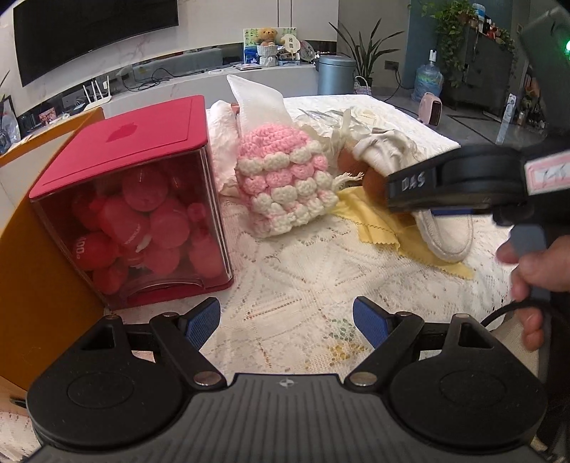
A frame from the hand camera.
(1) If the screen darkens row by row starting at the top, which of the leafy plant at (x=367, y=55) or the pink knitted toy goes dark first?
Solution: the leafy plant
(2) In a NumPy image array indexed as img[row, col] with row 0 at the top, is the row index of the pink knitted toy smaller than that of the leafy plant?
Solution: no
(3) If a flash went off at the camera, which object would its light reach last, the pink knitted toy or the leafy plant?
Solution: the leafy plant
